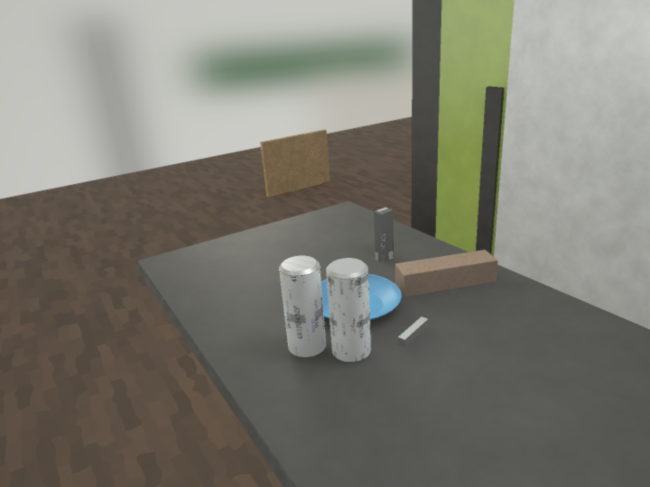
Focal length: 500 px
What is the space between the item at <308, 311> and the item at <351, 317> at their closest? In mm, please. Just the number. 10
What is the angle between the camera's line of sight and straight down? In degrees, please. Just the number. 66
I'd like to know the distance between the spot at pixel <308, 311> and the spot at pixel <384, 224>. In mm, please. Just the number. 309
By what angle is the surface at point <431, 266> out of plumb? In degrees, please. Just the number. 88
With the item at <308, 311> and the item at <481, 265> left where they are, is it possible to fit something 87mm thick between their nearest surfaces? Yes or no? yes
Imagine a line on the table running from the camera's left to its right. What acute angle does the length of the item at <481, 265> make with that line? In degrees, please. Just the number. 12
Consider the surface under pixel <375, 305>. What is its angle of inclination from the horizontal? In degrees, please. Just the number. 0
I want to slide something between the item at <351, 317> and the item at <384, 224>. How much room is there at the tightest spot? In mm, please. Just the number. 250
